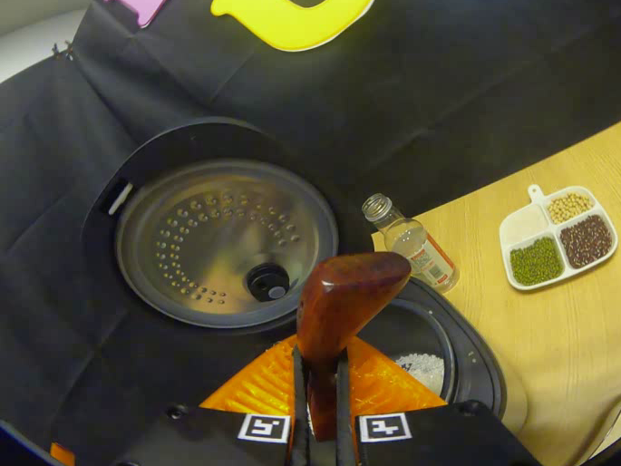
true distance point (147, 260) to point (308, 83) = 51.8 centimeters.
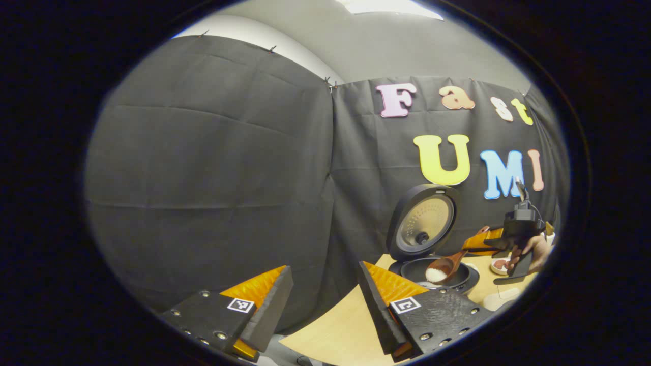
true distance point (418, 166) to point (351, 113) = 64.1 centimeters.
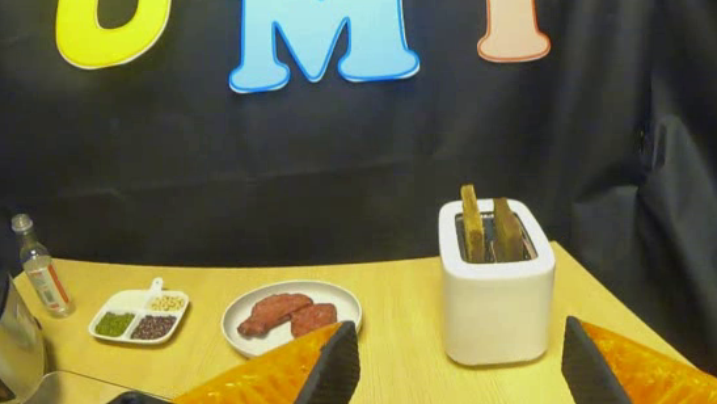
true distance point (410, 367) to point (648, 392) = 44.6 centimeters.
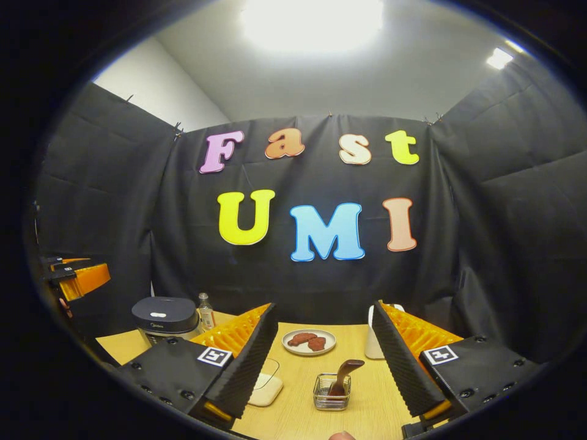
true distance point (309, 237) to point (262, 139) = 79.8 centimeters.
